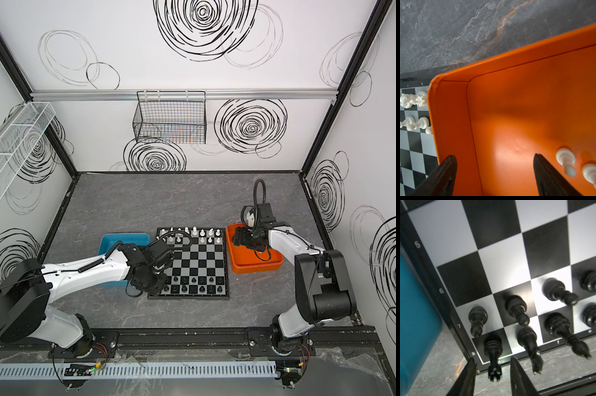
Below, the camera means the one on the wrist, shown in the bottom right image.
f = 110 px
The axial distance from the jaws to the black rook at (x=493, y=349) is 6 mm.
